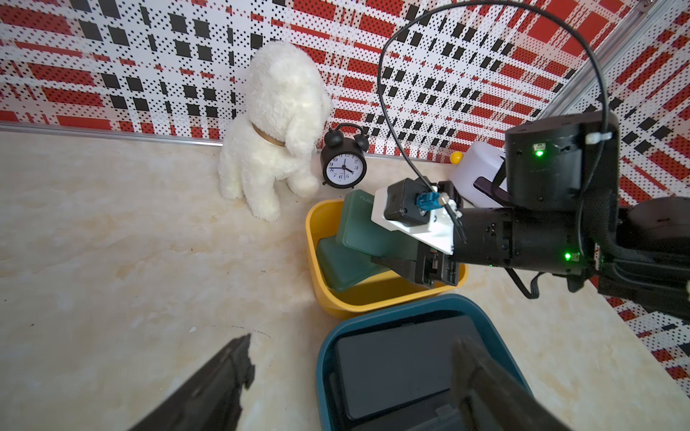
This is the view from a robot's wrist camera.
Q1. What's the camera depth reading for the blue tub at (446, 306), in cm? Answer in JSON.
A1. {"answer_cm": 33.2}

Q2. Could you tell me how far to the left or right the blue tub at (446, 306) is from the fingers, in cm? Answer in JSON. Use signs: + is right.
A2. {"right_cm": 13.4}

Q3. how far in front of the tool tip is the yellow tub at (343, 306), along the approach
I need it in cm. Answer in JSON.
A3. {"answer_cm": 13.8}

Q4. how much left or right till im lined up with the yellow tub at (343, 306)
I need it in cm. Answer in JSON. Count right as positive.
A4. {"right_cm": -0.6}

